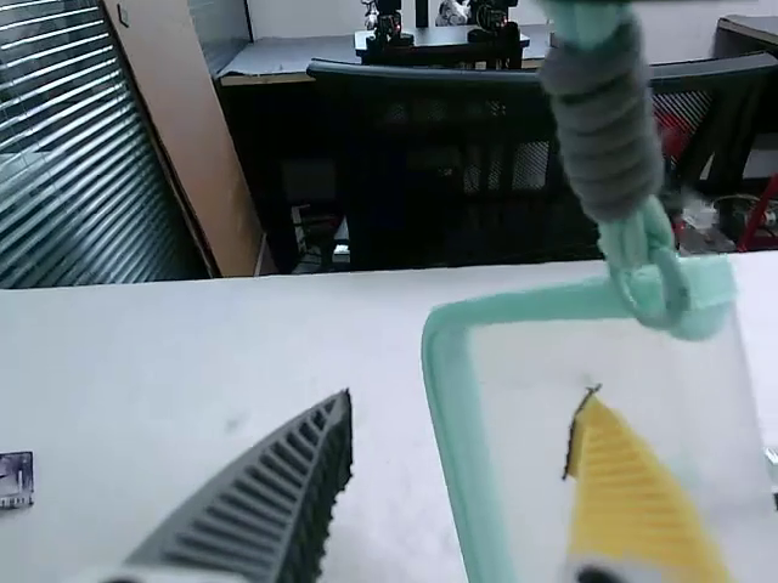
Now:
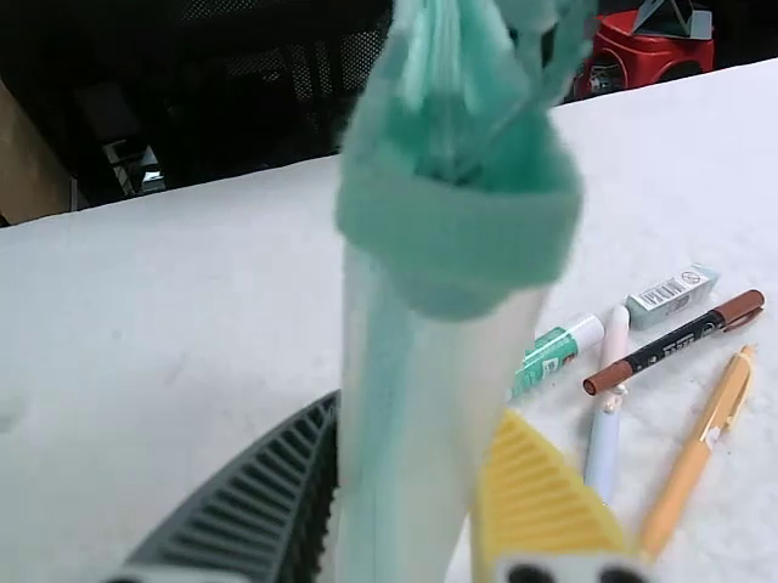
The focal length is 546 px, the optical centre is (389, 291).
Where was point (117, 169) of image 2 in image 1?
[297, 228]
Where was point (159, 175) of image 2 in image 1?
[347, 249]
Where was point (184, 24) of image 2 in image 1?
[399, 142]
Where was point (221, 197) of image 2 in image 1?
[401, 280]
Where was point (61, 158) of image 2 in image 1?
[260, 214]
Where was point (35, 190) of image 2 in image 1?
[238, 238]
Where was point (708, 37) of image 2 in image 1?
out of view
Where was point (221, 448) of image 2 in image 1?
[379, 483]
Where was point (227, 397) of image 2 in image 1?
[388, 444]
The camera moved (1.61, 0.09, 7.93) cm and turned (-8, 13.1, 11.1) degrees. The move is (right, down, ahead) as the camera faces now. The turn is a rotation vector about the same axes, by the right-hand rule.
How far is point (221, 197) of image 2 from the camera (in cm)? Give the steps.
Same point in image 1: (401, 280)
Lens distortion: small
Corrected for the turn = (401, 280) rotated by (8, -13.1, -11.1) degrees = (264, 212)
Parallax in x = 264 − 221 = 43 px
Pixels from centre = 264 − 389 = -125 px
Depth = (focal length × move right − pixels from centre × move ahead) / parallax = (546 × 1.61 − (-125) × 7.93) / 43 = (879.06 − (-991.25)) / 43 = 1870.31 / 43 = 43.5 cm
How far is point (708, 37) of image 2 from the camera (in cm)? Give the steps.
Same point in image 1: out of view, so can't triangulate
Depth by eye ≈ 151.0 cm
